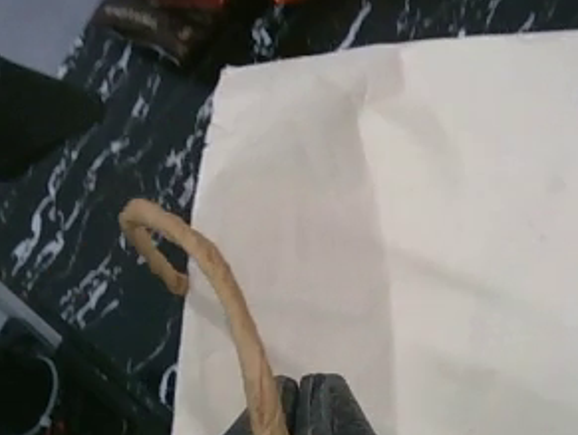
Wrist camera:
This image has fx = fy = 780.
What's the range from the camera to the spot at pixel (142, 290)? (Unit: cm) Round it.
59 cm
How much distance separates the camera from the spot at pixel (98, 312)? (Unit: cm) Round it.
61 cm
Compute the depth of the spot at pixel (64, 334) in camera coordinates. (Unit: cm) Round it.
62 cm
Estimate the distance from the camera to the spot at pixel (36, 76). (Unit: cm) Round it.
40 cm
